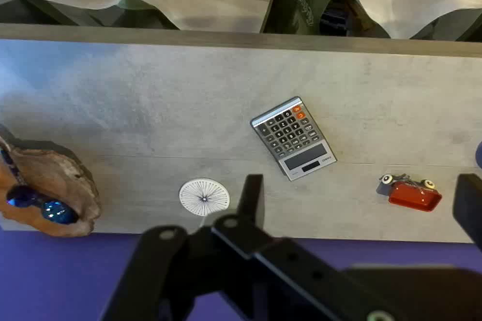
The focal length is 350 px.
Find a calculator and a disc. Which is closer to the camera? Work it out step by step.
Calculator: at (287, 129), depth ≈ 63.5 cm
Disc: at (203, 193), depth ≈ 73.4 cm
Depths: 63.5 < 73.4
Closer to the camera: calculator
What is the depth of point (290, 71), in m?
0.59
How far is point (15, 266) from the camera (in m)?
0.79
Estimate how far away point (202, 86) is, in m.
0.60
